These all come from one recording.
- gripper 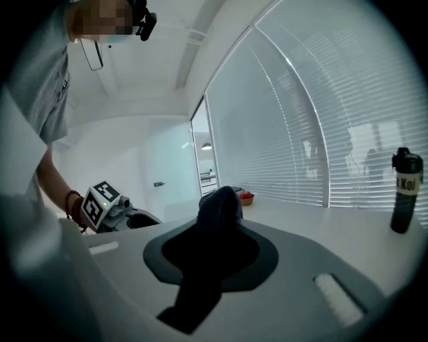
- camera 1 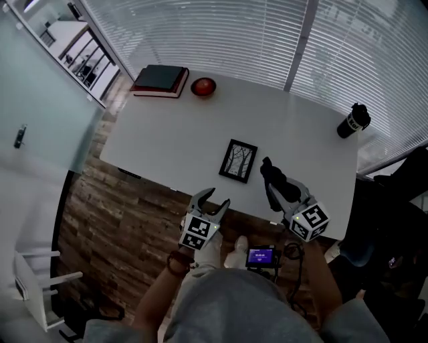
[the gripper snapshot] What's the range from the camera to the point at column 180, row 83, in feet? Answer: 6.6 ft
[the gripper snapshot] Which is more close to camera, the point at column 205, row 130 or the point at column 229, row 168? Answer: the point at column 229, row 168
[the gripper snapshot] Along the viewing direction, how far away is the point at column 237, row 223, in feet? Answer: 0.3 ft
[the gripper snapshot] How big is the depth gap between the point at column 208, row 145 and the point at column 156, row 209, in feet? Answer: 2.9 ft
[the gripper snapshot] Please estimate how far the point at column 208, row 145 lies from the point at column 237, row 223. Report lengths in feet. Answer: 8.4 ft
